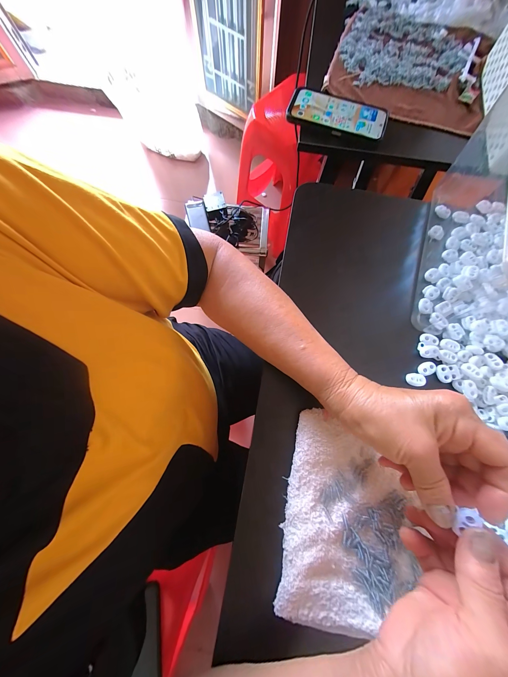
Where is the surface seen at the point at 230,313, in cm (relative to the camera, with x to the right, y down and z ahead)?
(-2.7, -2.8, 26.1)

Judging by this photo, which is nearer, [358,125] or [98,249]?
[98,249]

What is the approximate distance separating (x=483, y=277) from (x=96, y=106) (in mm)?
2027

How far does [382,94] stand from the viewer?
16.35 inches

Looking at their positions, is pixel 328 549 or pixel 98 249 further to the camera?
pixel 328 549

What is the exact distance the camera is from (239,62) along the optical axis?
1.136 m

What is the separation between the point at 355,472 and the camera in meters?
0.246

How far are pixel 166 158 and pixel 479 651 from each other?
1.861 m

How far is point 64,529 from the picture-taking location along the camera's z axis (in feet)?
0.497

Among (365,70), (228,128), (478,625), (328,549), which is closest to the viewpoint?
(478,625)

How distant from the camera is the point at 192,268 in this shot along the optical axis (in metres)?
0.280

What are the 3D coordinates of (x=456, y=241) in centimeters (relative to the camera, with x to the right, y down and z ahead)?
(29.5, -14.2, 33.4)

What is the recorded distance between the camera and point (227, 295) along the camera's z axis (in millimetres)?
258

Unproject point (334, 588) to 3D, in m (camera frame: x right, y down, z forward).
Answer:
(0.076, 0.236, 0.216)

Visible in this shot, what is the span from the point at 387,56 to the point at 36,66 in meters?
1.989

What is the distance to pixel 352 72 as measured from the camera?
43.1 cm

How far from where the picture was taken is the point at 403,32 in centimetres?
46.6

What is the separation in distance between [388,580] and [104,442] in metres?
0.291

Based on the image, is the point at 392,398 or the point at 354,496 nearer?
the point at 392,398

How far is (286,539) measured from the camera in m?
0.231

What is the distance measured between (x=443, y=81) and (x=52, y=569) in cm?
83.9

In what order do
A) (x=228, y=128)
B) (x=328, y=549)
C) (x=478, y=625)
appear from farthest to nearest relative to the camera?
(x=228, y=128) > (x=328, y=549) > (x=478, y=625)

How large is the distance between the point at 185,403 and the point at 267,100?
1.026m
